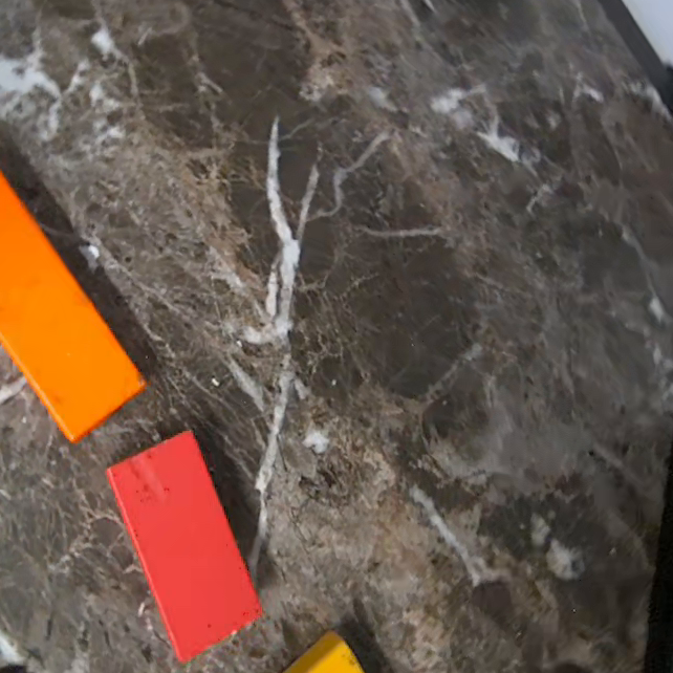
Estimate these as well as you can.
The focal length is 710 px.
How wide does the red-orange block seen at (169,504) measure? In centimetres, please. Answer: 3 cm
what depth is the red-orange block seen at (169,504) at
In centimetres, please. Answer: 23 cm
